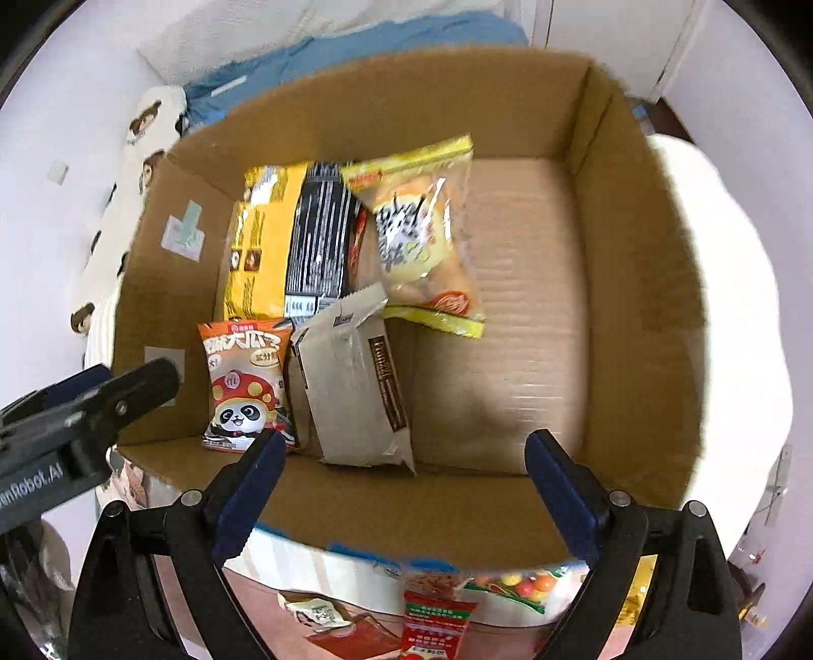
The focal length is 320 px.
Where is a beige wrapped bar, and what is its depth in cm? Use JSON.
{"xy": [355, 386], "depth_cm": 17.4}
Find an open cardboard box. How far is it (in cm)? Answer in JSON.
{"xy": [630, 244], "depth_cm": 12.0}
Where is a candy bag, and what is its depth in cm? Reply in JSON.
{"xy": [518, 589], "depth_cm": 16.3}
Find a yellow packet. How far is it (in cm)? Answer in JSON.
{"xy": [259, 244], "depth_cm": 20.2}
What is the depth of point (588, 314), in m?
0.177
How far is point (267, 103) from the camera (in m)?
0.148
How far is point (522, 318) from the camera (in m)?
0.189
